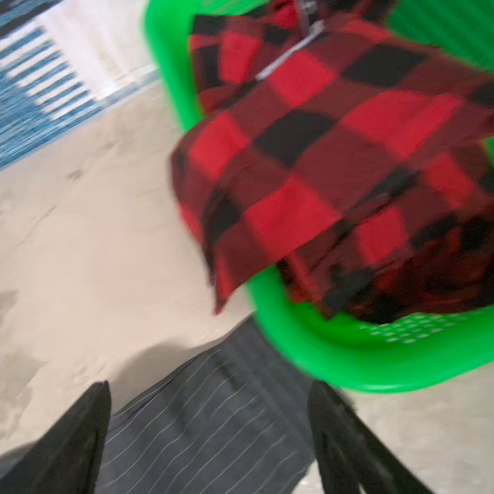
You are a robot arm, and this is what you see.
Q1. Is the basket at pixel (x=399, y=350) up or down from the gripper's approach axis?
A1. down

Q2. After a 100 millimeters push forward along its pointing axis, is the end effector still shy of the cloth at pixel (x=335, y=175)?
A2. Nope.

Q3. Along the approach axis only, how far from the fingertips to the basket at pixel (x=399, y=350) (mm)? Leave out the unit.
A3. 43

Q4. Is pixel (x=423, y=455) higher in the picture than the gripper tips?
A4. Nope.

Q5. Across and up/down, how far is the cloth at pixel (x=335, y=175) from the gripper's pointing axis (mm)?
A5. 66 to the right and 53 up

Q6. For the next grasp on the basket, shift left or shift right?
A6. right

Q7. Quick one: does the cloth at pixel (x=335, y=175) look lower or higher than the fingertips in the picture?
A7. Higher.

